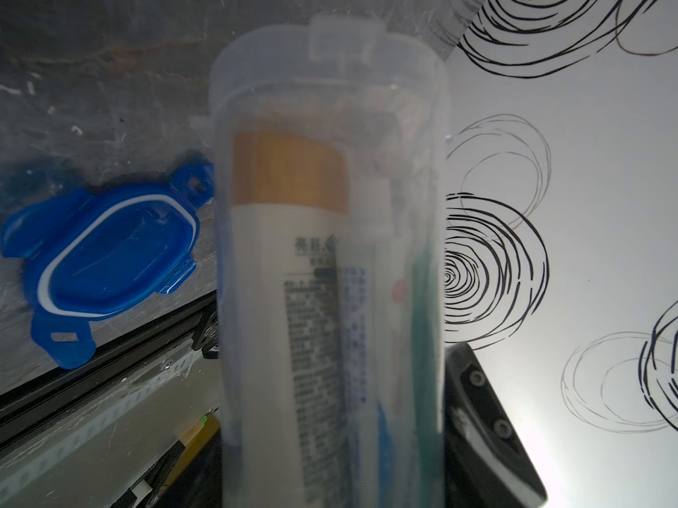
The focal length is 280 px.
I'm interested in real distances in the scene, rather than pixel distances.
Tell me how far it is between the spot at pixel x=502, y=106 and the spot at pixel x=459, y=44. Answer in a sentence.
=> Taking depth into account, the spot at pixel x=502, y=106 and the spot at pixel x=459, y=44 are 4.9 inches apart.
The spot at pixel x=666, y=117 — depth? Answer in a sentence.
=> The photo places the spot at pixel x=666, y=117 at a depth of 17.2 inches.
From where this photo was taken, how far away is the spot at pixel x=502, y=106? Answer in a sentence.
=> The z-distance from the camera to the spot at pixel x=502, y=106 is 19.7 inches.
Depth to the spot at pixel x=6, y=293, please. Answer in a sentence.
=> The distance from the camera to the spot at pixel x=6, y=293 is 4.6 inches.
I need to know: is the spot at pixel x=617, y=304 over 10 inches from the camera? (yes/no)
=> yes
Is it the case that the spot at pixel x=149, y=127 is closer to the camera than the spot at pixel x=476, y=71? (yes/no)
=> yes
